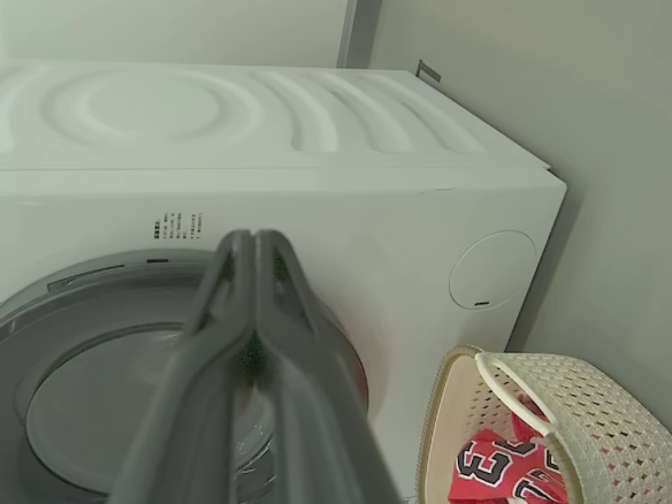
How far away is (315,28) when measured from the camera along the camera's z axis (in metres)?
1.103

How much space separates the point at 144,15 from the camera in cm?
98.0

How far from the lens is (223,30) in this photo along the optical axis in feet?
3.423

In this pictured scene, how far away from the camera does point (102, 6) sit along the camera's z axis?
3.107 ft

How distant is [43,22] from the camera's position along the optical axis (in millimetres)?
922

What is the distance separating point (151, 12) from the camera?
98.0 cm
